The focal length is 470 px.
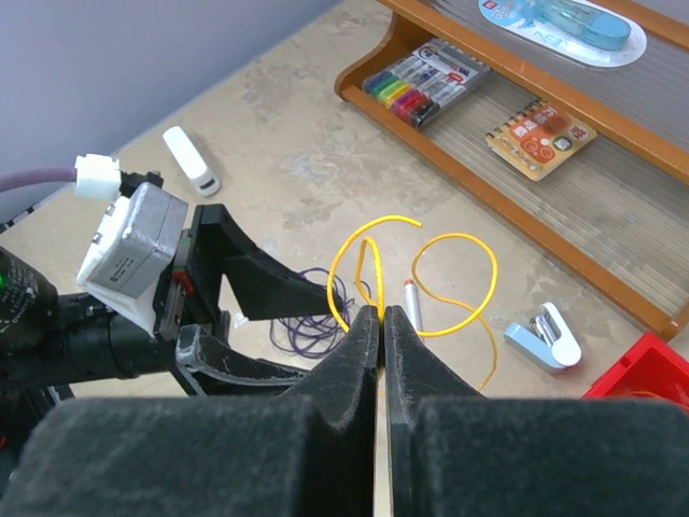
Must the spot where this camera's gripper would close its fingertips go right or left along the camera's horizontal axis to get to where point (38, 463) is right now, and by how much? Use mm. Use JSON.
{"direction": "left", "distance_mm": 33}

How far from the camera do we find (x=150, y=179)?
0.790 ft

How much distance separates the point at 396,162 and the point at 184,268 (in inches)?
14.40

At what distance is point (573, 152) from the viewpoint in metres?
0.508

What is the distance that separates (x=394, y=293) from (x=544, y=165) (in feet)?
0.723

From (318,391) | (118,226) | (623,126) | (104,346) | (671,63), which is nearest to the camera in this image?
(318,391)

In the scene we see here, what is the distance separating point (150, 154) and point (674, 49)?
2.057 feet

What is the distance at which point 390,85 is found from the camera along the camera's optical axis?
0.597m

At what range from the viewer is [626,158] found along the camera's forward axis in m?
0.514

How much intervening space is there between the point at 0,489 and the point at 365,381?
21.50 inches

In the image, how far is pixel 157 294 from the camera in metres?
0.263

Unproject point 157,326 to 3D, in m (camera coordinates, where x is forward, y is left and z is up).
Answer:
(0.257, 0.099, -0.037)

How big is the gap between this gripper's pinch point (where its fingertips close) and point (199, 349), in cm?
12.7

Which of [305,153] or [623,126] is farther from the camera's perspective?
[305,153]

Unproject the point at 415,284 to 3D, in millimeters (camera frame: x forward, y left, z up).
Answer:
(488, -75, -28)

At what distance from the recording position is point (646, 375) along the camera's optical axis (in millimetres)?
358

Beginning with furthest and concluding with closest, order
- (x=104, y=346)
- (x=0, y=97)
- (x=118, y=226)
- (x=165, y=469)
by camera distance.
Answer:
(x=0, y=97), (x=104, y=346), (x=118, y=226), (x=165, y=469)

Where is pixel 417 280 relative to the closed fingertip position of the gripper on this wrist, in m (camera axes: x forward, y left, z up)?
(0.339, -0.065, -0.006)

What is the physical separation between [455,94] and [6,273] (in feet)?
1.639

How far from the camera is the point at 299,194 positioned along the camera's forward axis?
23.07 inches

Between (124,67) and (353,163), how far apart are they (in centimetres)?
35.4

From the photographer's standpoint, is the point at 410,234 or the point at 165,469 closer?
the point at 165,469

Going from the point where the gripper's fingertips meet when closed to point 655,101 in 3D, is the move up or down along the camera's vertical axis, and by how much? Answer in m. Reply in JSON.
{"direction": "up", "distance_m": 0.148}

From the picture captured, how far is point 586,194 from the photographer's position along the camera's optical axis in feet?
1.656

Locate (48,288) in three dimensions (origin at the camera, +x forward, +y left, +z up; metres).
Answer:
(0.269, 0.161, -0.016)

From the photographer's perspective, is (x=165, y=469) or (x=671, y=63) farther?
(x=671, y=63)

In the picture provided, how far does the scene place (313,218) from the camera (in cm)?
56.5
